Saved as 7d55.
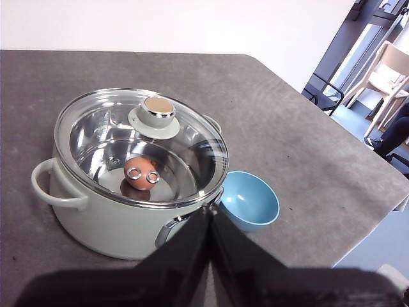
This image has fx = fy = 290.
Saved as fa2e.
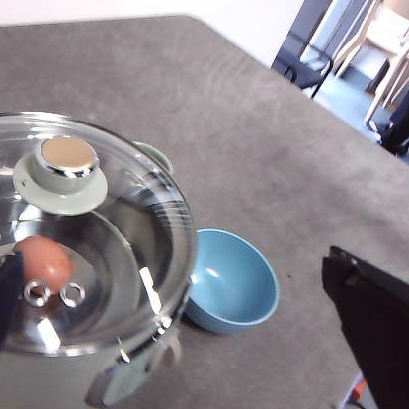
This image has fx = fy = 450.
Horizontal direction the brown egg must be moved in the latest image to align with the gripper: right.
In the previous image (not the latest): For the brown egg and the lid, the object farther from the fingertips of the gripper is the lid.
